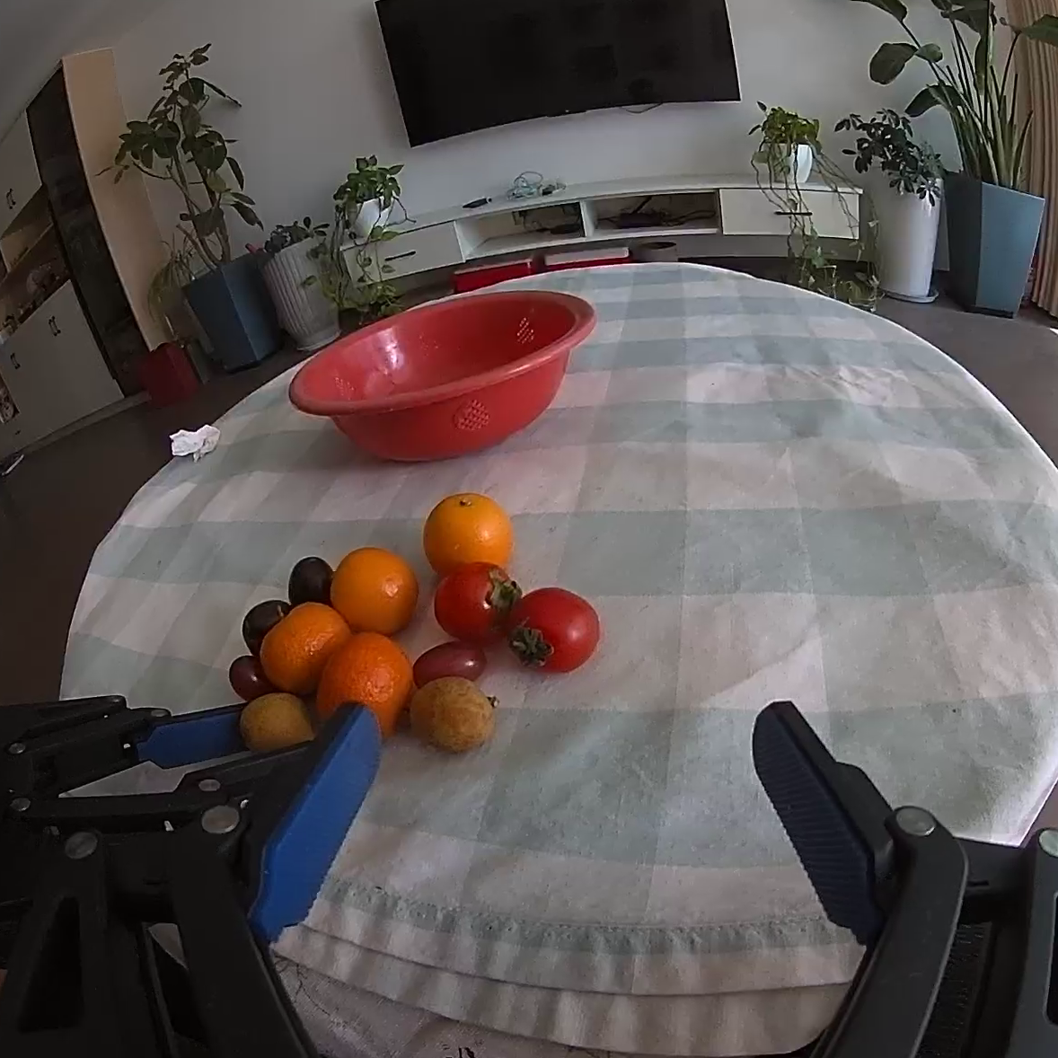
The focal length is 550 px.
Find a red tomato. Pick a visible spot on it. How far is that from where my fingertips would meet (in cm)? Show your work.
Where the fingertips would meet: pixel (567, 713), depth ≈ 12.9 cm
Red tomato: pixel (553, 624), depth ≈ 18.4 cm
Forward = object depth - fingertip depth = 18.4 - 12.9 = 5.5 cm
Right of the fingertips ≈ -0.4 cm
Down from the fingertips ≈ -1.5 cm
Straight-line distance = sqrt(forward^2 + right^2 + down^2) = sqrt(5.5^2 + (-0.4)^2 + (-1.5)^2) = 5.7 cm
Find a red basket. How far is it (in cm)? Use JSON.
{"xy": [494, 384], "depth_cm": 25.4}
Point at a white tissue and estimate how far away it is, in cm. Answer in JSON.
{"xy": [199, 441], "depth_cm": 40.1}
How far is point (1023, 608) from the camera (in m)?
0.170
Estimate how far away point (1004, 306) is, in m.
1.472
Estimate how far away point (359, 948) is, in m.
0.125
